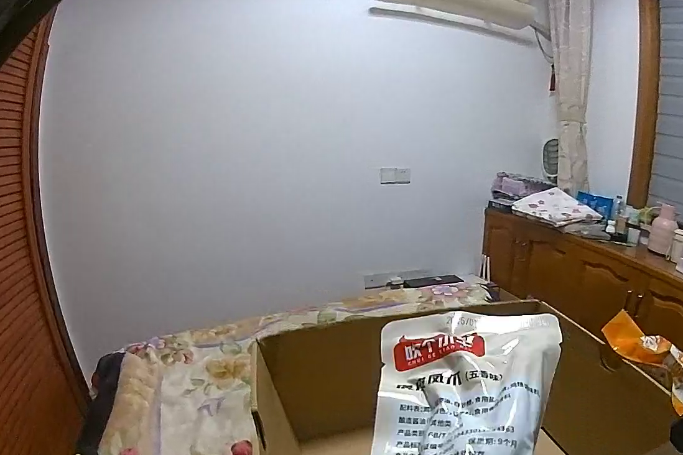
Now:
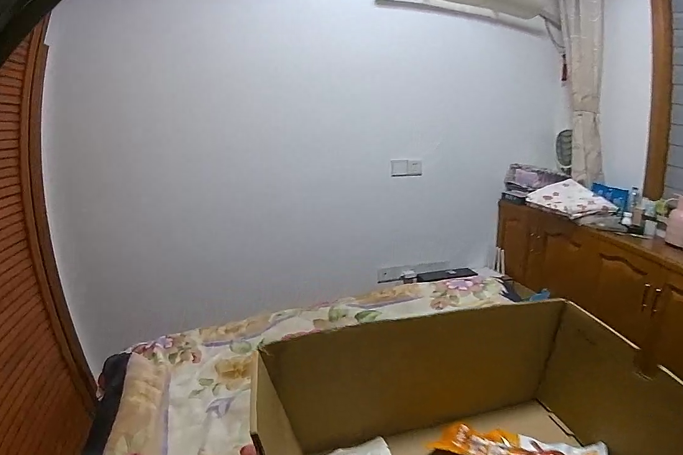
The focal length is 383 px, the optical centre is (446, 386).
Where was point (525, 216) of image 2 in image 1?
[511, 223]
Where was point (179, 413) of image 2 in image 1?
[171, 410]
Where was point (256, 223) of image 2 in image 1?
[247, 228]
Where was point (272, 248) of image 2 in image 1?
[262, 253]
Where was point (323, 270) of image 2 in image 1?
[311, 275]
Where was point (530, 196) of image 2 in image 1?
[516, 204]
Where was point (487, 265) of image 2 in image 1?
[473, 272]
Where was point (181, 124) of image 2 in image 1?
[177, 128]
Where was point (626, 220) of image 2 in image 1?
[610, 228]
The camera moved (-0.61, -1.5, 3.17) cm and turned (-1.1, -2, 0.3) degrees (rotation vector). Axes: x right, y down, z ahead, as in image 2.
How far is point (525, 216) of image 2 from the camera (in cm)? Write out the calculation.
Same point in image 1: (511, 223)
Lens distortion: too large to triangulate
Estimated depth ≈ 191.3 cm
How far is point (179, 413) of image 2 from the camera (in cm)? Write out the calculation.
Same point in image 1: (171, 410)
Lens distortion: too large to triangulate
Estimated depth ≈ 75.1 cm
